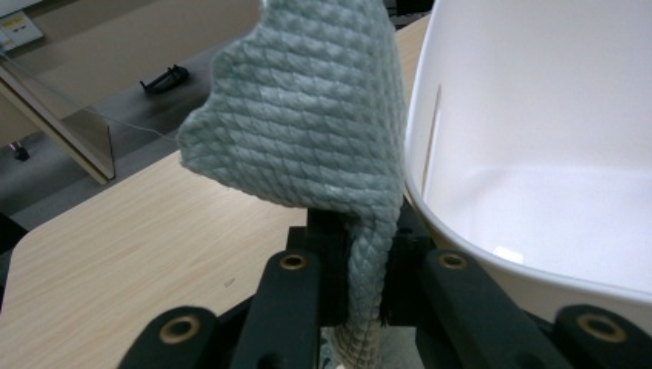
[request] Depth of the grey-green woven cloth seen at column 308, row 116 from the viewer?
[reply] 0.070 m
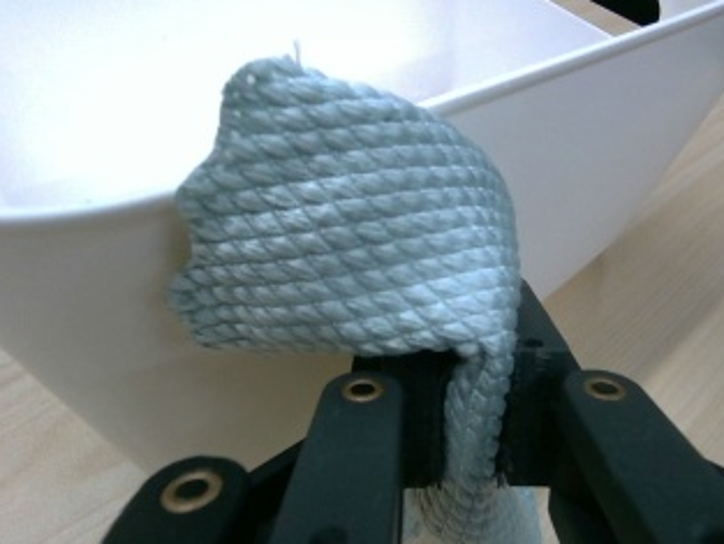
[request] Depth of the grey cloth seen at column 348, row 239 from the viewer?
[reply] 0.071 m
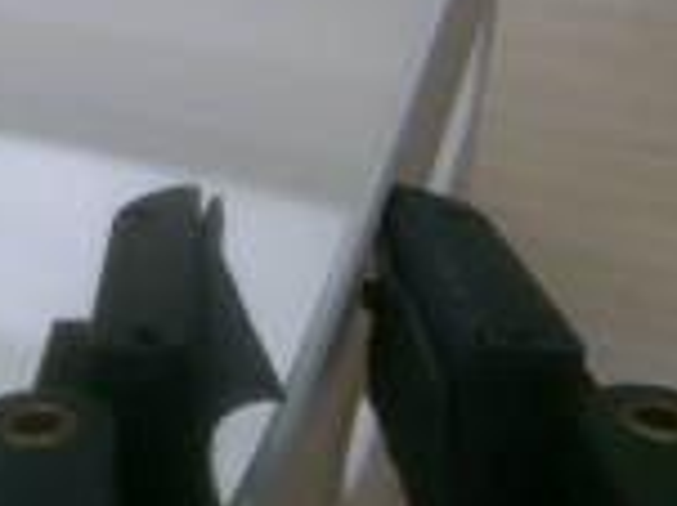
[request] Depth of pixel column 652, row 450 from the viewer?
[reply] 0.071 m
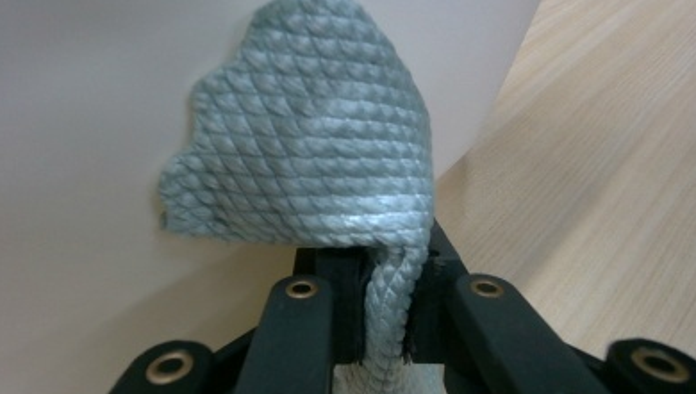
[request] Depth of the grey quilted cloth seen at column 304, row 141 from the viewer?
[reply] 0.073 m
